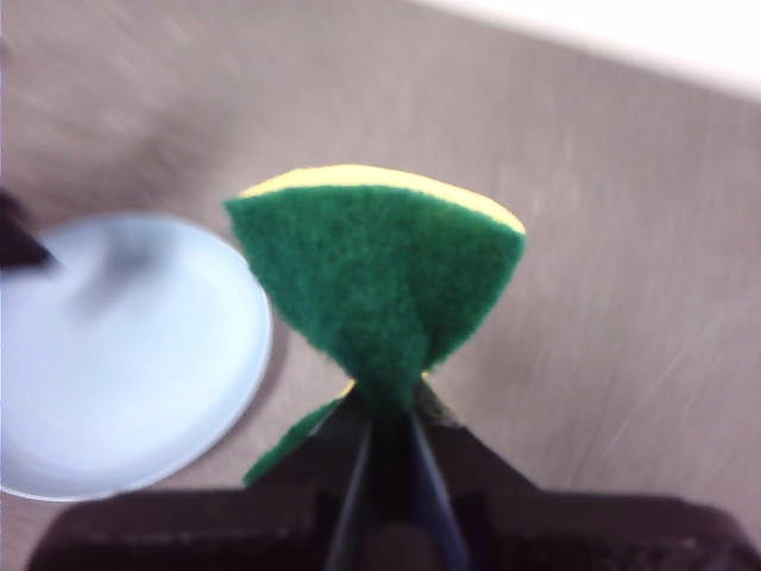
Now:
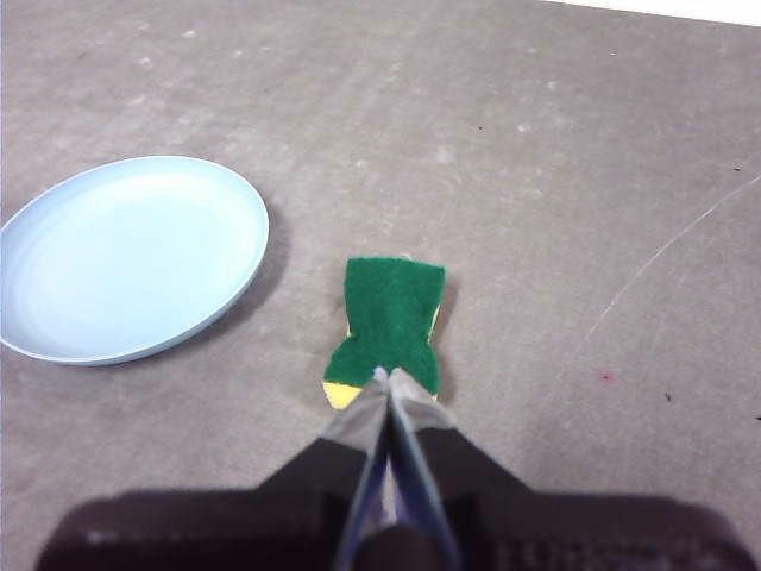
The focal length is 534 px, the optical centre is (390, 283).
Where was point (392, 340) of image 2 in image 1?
hidden
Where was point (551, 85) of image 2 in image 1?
[568, 152]
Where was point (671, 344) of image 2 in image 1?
[677, 483]
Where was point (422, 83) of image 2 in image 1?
[435, 134]
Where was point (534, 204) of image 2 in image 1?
[548, 300]
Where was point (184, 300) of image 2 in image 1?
[179, 402]
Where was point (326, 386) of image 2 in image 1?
hidden
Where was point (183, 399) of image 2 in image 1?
hidden
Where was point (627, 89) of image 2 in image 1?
[645, 163]
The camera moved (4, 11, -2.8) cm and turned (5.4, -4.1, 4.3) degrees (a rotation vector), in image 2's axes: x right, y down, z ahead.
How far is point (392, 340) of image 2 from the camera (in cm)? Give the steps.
Same point in image 1: hidden, so can't triangulate
Depth ≈ 32.8 cm
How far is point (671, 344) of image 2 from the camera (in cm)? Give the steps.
Same point in image 1: (677, 483)
Lens distortion: small
Corrected for the turn = (677, 483) rotated by (-5.4, 4.1, -4.3) degrees = (759, 527)
Parallax in y = 527 − 344 = 183 px
Pixels from centre = 527 − 283 = 244 px
Depth = (focal length × move down − pixels from centre × move ahead) / parallax = (534 × 11 − 244 × (-2.8)) / 183 = (5874 − (-683.2)) / 183 = 6557.2 / 183 = 35.8 cm
